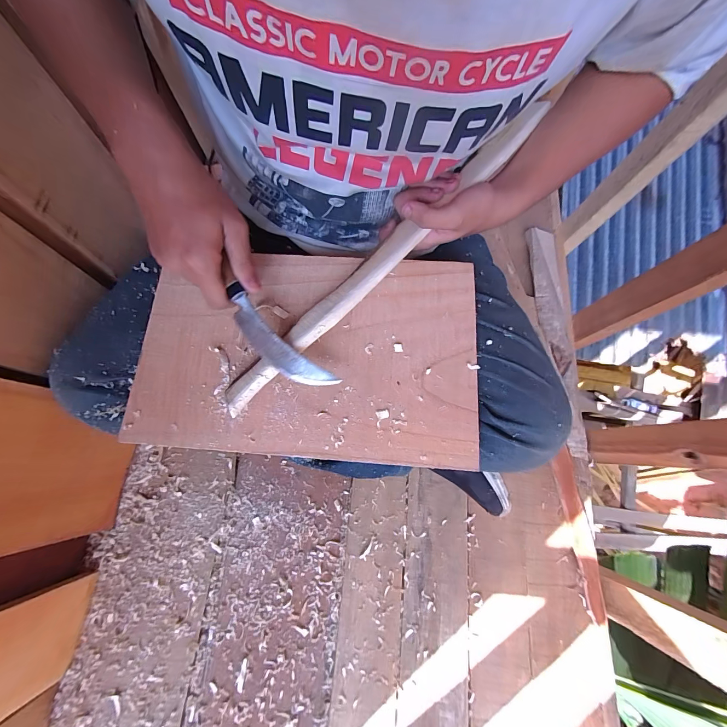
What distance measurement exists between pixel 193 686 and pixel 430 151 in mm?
674

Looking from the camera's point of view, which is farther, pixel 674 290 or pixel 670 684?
pixel 670 684

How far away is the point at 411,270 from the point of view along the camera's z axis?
13.18 inches

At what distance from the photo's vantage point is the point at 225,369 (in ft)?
1.02

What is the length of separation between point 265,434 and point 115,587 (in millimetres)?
375

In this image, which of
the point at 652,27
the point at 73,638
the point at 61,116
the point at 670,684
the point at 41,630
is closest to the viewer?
the point at 652,27

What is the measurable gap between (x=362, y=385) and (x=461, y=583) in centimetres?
36.1

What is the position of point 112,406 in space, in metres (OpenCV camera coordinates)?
(-0.260, 0.044, 0.334)

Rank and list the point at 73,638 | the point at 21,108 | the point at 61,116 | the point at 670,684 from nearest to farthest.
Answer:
the point at 21,108 → the point at 61,116 → the point at 73,638 → the point at 670,684

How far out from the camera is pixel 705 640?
1.072ft

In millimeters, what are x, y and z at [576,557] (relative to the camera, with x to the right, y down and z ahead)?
(307, 279, 467)

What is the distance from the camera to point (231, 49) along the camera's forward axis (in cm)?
21.6

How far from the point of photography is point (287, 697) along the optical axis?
1.371 ft

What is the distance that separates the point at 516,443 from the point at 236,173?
40.3 cm

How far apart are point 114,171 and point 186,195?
0.868ft

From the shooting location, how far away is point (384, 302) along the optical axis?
1.065ft

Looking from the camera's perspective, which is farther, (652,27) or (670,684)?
(670,684)

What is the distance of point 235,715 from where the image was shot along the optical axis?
1.345 feet

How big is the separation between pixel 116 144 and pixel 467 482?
1.615ft

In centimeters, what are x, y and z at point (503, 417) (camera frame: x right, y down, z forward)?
(13.4, 5.2, 30.7)

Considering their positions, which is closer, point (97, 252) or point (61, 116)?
point (61, 116)

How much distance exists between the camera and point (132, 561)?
0.45 m

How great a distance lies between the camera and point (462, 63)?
0.21 meters
